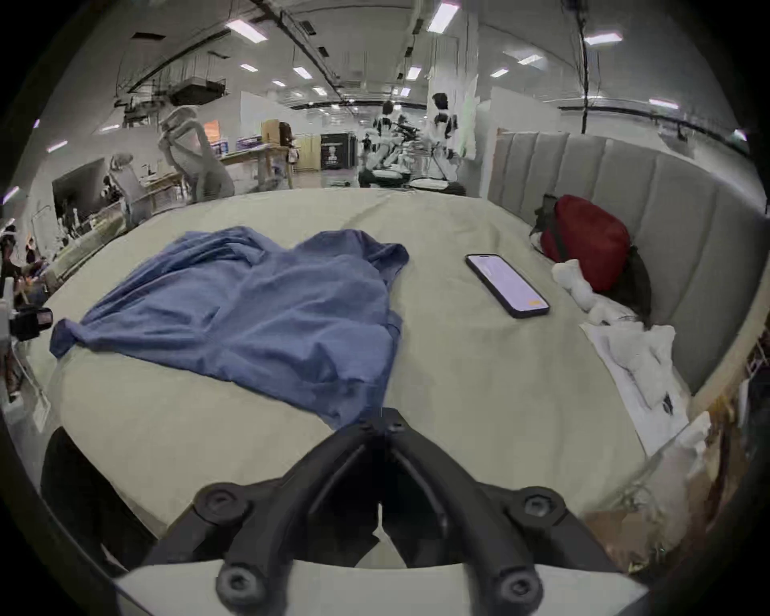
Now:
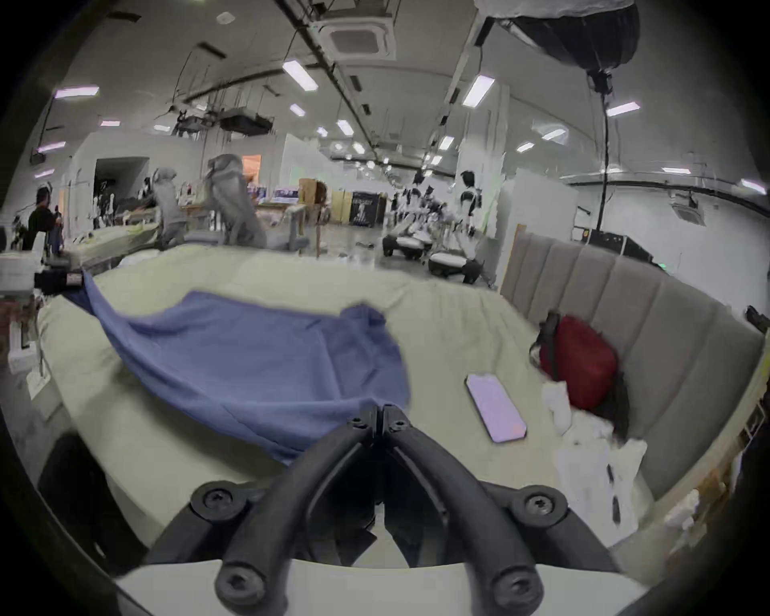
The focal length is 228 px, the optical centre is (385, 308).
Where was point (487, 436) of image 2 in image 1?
[504, 308]
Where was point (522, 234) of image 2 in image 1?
[503, 136]
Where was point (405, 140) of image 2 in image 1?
[369, 76]
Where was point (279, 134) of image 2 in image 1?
[233, 95]
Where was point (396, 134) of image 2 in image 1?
[359, 71]
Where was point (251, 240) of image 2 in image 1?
[219, 191]
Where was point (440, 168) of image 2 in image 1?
[410, 100]
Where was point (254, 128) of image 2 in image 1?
[206, 94]
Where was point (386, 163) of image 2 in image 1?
[352, 102]
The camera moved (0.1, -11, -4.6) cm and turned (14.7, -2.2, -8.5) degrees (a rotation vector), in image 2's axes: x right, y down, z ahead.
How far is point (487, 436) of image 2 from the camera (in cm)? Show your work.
Match in image 1: (504, 308)
Lens distortion: too large to triangulate
Estimated depth ≈ 30.3 cm
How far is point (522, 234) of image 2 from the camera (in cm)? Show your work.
Match in image 1: (503, 136)
Lens distortion: too large to triangulate
Estimated depth ≈ 89.6 cm
